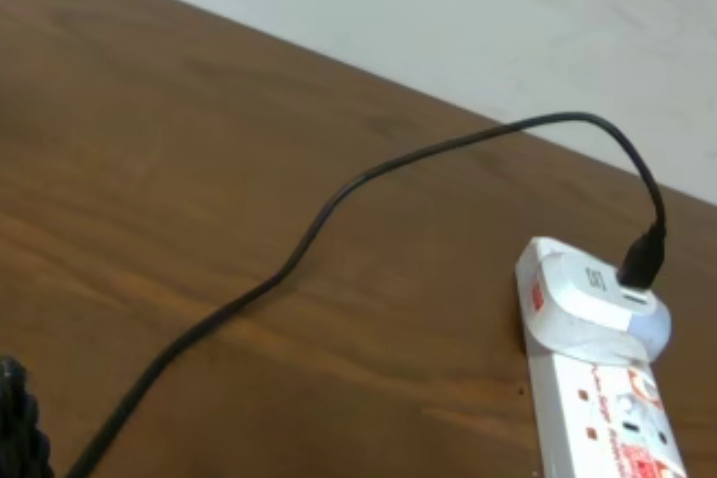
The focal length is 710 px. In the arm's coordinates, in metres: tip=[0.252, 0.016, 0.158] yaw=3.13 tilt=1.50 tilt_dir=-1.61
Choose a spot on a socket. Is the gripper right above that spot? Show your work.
Socket: at (617, 437)
Where the gripper would land: below the picture
Gap right in the picture ~ 0.157 m
Gap up in the picture ~ 0.154 m
Picture right, in the arm's axes = (cos(yaw), sin(yaw)) = (cos(3.13), sin(3.13)) = (-1.000, 0.012)
Picture up, in the arm's axes = (-sin(yaw), cos(yaw)) = (-0.012, -1.000)
Move = gap right * picture right + gap up * picture up = 0.157 * (-1.000, 0.012) + 0.154 * (-0.012, -1.000) = (-0.159, -0.152) m
Target = tip + move = (0.252, 0.016) + (-0.159, -0.152) = (0.093, -0.136) m
Distance to move = sqrt((-0.159)**2 + (-0.152)**2) = 0.220 m
Lined up (within 0.02 m)? 0.220 >= 0.02, so no
